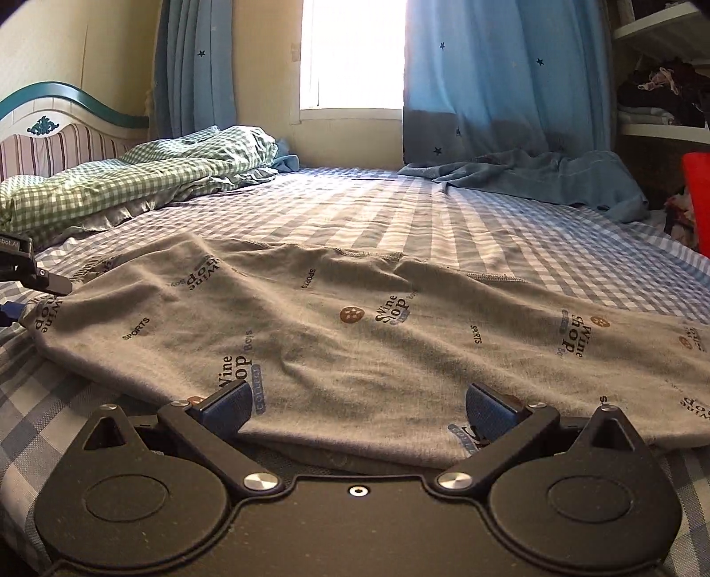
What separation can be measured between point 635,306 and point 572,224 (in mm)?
436

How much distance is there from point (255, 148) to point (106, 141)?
87.4cm

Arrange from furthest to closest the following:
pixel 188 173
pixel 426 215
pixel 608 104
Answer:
pixel 608 104
pixel 188 173
pixel 426 215

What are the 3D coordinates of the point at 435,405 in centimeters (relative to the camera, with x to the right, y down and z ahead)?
(3.7, 4.9, 15.4)

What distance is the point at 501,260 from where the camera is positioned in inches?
13.83

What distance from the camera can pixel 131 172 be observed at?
0.609 meters

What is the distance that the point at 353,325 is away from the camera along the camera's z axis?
0.699 ft

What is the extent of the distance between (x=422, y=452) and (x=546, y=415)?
6.0cm

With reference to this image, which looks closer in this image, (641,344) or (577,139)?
(641,344)

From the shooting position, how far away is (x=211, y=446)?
65 millimetres

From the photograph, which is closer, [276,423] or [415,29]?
[276,423]

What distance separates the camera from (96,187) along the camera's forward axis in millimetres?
520

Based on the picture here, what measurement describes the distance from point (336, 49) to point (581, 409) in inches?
63.42

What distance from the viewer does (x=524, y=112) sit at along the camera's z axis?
1.110 m

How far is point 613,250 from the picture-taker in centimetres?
45.9

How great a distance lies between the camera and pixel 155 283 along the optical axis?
0.217m

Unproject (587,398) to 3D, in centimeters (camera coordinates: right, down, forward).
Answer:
(12.3, 5.0, 14.3)

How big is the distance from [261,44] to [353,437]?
5.590ft

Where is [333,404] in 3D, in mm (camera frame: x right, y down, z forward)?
(-12, 46, 150)

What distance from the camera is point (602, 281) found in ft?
1.048

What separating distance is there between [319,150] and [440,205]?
93.1cm

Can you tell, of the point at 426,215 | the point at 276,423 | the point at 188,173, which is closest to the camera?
the point at 276,423
